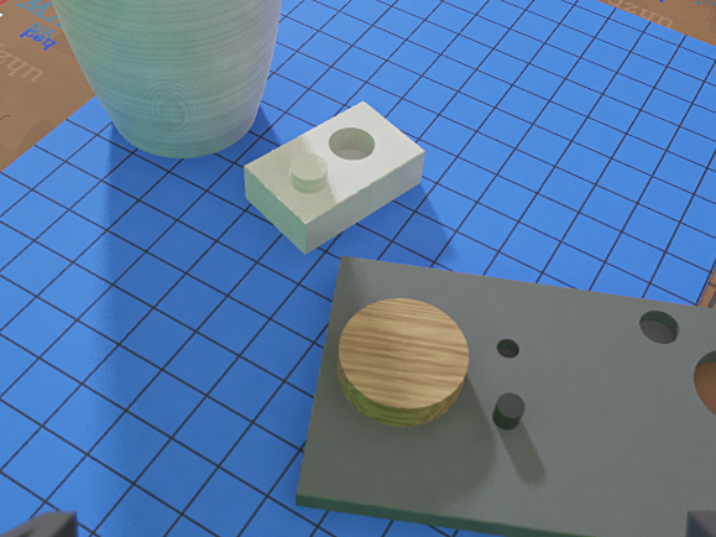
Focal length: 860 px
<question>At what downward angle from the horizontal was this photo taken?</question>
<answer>52°</answer>
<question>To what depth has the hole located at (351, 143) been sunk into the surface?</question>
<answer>1.3 centimetres</answer>
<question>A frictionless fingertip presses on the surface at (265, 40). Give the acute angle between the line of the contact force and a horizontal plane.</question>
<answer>8°</answer>
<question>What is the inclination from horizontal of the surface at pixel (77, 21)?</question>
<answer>86°</answer>
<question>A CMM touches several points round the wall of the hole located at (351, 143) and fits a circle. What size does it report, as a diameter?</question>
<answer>2.1 centimetres</answer>
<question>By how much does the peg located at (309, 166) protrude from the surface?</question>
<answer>0.8 centimetres</answer>
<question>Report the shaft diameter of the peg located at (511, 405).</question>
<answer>1.0 centimetres</answer>
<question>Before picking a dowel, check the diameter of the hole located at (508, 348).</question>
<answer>0.9 centimetres</answer>
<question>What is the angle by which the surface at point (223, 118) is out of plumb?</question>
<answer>13°</answer>
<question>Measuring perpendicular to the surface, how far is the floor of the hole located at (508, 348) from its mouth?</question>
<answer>0.7 centimetres</answer>
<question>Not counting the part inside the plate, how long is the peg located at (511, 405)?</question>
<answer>0.9 centimetres</answer>
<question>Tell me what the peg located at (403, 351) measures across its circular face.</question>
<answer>4.7 centimetres</answer>
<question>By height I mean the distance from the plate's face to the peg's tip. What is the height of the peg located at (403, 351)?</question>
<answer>1.3 centimetres</answer>
